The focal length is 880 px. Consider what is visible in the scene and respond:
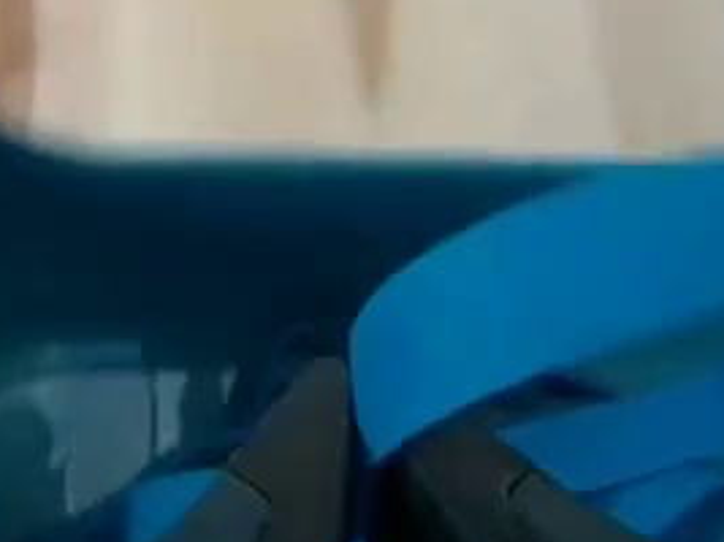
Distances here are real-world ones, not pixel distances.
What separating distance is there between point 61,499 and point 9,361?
0.034 meters

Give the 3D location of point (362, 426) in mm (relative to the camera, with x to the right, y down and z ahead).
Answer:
(0, 15, 88)

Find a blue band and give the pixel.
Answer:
(627,340)

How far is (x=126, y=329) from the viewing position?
0.202 metres

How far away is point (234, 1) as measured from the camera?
24.6cm

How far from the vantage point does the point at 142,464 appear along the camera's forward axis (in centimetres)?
20.1

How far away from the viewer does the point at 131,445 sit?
0.201 metres

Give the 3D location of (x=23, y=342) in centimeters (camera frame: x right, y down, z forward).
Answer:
(-7.8, 1.7, 19.6)

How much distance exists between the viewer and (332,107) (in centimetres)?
24.4

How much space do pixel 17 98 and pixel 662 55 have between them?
0.191m

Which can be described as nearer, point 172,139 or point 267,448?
point 267,448

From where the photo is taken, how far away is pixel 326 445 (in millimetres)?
79

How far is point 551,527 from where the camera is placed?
0.218 feet

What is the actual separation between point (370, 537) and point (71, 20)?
0.189 m

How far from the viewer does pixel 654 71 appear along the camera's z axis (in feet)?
0.902

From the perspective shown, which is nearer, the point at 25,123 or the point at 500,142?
the point at 25,123

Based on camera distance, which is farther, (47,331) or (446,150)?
(446,150)
